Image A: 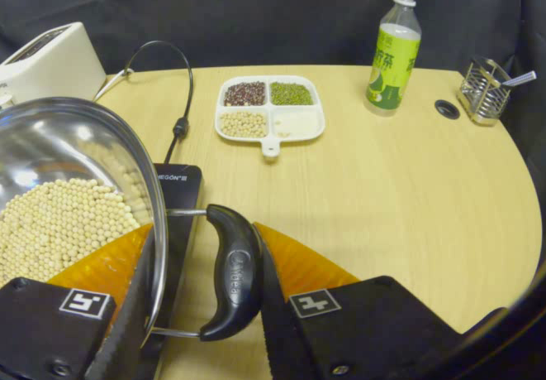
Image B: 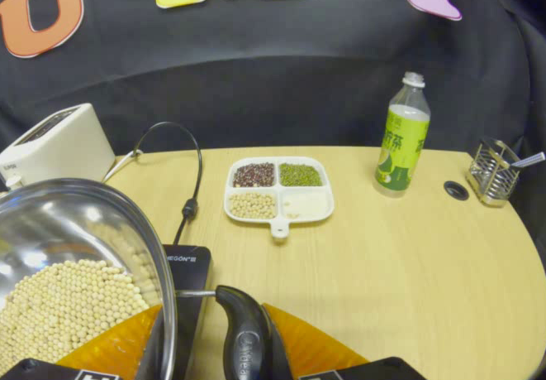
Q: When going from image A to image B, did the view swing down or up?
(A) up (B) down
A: (A) up
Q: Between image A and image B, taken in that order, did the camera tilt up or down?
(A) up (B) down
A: (A) up
